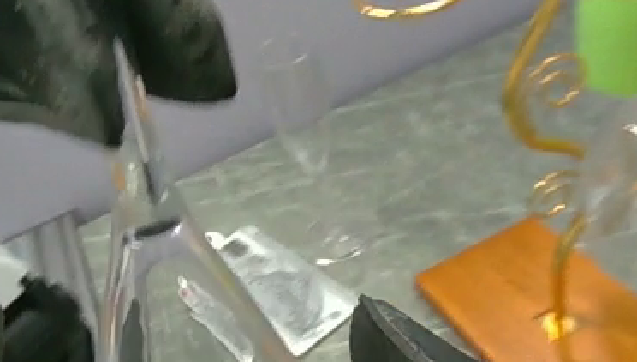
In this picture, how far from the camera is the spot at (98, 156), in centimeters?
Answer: 85 cm
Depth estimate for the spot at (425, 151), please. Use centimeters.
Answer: 81 cm
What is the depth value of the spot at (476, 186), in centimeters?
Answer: 75 cm
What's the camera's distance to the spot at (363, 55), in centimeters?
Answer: 92 cm
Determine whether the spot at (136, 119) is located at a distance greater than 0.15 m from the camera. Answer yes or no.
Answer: No
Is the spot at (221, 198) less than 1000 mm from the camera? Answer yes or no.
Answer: Yes
